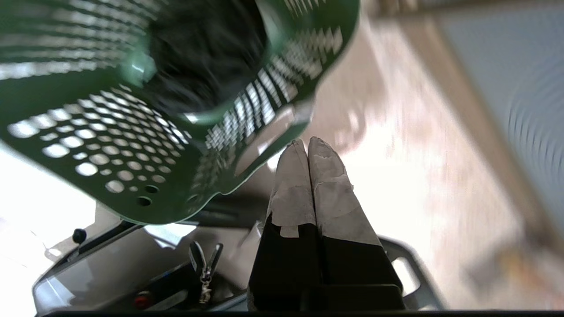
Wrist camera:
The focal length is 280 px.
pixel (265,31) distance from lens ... 543 mm
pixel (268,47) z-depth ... 548 mm
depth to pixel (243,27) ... 528 mm
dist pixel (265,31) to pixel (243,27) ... 43 mm
